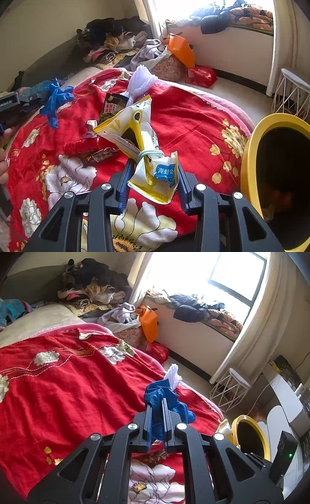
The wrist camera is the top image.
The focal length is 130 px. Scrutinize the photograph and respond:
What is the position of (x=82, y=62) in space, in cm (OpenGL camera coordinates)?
(-115.4, 102.5, -162.3)

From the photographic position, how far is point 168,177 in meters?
0.090

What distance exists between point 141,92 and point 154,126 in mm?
98

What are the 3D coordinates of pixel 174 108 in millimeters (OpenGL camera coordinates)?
(40, 38, -271)

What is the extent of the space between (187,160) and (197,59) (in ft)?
5.236

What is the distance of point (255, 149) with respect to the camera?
0.135 m

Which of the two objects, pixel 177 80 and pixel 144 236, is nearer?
pixel 144 236

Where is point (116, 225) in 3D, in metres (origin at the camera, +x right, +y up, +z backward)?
(-0.047, -0.122, -0.117)

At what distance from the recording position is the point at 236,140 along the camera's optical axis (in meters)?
0.188

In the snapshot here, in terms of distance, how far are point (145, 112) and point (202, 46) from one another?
60.94 inches

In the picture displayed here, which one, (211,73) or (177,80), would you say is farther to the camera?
(177,80)

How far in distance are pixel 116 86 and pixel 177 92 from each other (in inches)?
9.02

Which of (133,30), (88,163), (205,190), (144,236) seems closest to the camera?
(205,190)

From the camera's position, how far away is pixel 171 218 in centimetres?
12.9

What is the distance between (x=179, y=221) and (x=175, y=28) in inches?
73.38

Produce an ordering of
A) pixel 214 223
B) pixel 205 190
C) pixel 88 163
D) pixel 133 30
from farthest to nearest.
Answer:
pixel 133 30, pixel 88 163, pixel 205 190, pixel 214 223

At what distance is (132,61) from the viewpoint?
1325mm

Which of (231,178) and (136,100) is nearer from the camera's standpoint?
(231,178)

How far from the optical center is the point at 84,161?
0.214 m

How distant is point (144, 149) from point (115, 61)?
65.54 inches

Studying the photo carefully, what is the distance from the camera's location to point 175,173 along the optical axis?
0.090 metres

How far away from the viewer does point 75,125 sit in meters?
0.306

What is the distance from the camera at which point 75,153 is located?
225mm
